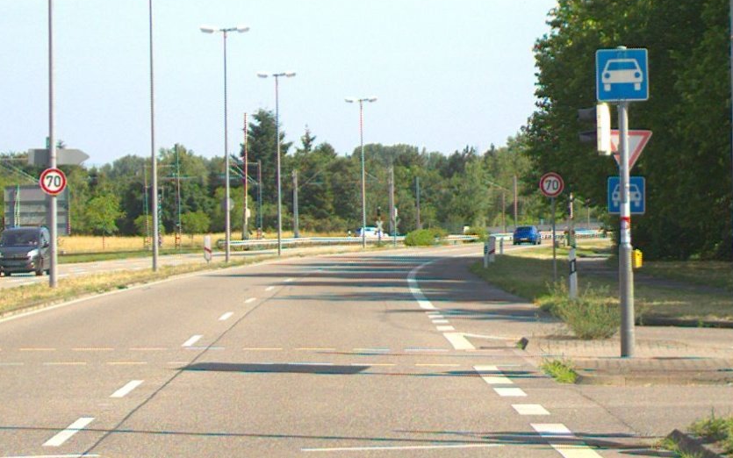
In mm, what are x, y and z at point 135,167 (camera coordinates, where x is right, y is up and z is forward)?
(-5274, 1413, 68764)

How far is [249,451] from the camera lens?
20.5 meters

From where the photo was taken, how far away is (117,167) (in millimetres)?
68872

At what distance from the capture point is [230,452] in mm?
20426

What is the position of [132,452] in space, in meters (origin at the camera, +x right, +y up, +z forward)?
(-1.58, -1.50, 20.31)

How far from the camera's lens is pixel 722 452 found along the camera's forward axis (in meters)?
19.9

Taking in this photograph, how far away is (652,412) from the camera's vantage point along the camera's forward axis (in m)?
24.6

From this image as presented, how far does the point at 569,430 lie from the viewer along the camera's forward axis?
22685 millimetres

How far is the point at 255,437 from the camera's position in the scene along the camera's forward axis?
22.0 meters

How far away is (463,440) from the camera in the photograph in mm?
21445

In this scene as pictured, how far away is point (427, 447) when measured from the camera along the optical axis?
821 inches

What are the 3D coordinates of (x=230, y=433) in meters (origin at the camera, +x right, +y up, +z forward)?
(-1.01, -1.50, 22.24)
